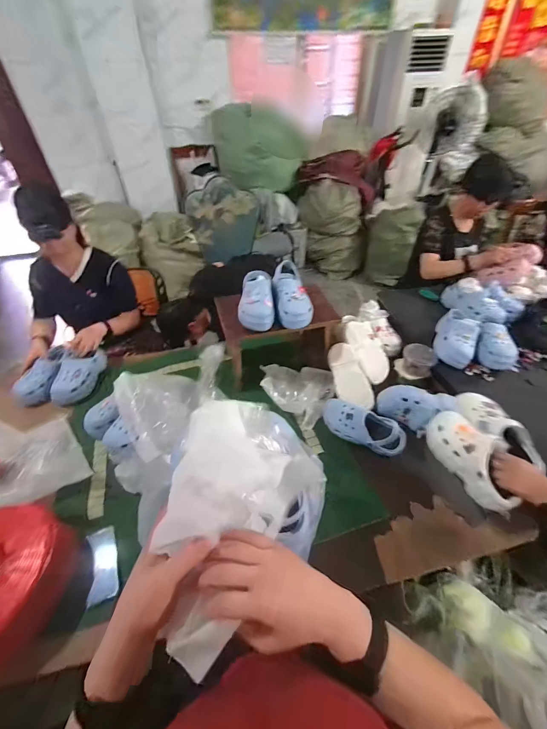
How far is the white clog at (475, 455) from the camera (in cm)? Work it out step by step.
Edge pixels: (437, 414), (518, 506)
True size ~ 31.1 cm
Apparent size = sqrt((518 - 437)**2 + (506 - 414)**2) = 123 px
Focal length ~ 310 px
Depth = focal length * true size / apparent size = 310 * 31.1 / 123 = 78.4 cm
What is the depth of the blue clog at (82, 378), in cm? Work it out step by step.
Edge pixels: (98, 351), (74, 405)
True size ~ 22.7 cm
Apparent size = sqrt((98 - 74)**2 + (405 - 351)**2) = 59 px
Depth = focal length * true size / apparent size = 310 * 22.7 / 59 = 119.3 cm
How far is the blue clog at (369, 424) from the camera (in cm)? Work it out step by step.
Edge pixels: (323, 411), (406, 445)
True size ~ 28.1 cm
Apparent size = sqrt((406 - 323)**2 + (445 - 411)**2) = 90 px
Depth = focal length * true size / apparent size = 310 * 28.1 / 90 = 96.8 cm
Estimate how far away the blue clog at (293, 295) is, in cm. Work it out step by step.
Edge pixels: (287, 260), (297, 330)
True size ~ 24.3 cm
Apparent size = sqrt((297 - 287)**2 + (330 - 260)**2) = 71 px
Depth = focal length * true size / apparent size = 310 * 24.3 / 71 = 106.1 cm
